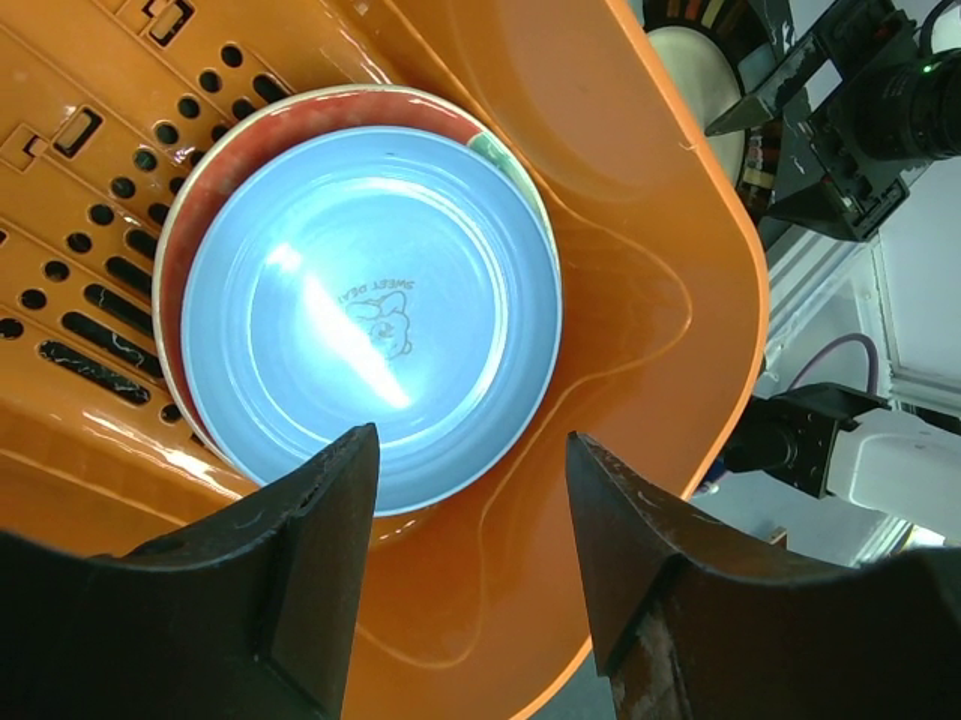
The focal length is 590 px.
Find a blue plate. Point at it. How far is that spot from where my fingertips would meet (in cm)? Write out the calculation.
Where the fingertips would meet: pixel (475, 441), depth ≈ 14.9 cm
Blue plate: pixel (376, 281), depth ≈ 30.8 cm
Ahead = object depth - fingertip depth = 30.8 - 14.9 = 15.9 cm
Right of the fingertips ≈ -5.4 cm
Down from the fingertips ≈ -6.4 cm
Total distance = √(ahead² + right² + down²) = √(15.9² + (-5.4)² + (-6.4)²) = 18.0 cm
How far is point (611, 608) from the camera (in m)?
0.098
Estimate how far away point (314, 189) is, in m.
0.273
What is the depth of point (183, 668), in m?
0.056
